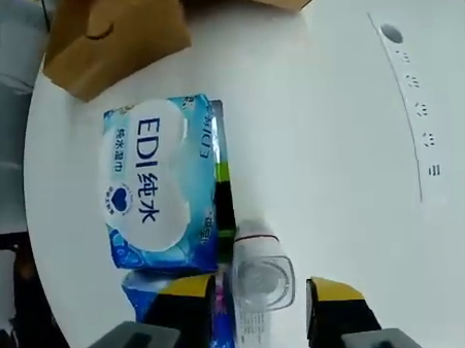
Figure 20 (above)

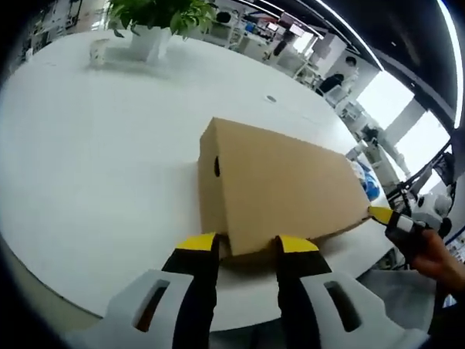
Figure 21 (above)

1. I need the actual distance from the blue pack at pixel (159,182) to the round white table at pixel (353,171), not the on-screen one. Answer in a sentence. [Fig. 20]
The blue pack at pixel (159,182) and the round white table at pixel (353,171) are 183 millimetres apart.
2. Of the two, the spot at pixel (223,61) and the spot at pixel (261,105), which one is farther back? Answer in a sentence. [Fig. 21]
Of the spot at pixel (223,61) and the spot at pixel (261,105), the more remote from the camera is the spot at pixel (223,61).
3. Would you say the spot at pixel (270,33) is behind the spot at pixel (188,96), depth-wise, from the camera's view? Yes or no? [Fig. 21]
Yes.
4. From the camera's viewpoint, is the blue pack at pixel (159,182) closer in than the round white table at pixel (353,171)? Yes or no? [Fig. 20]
Yes.
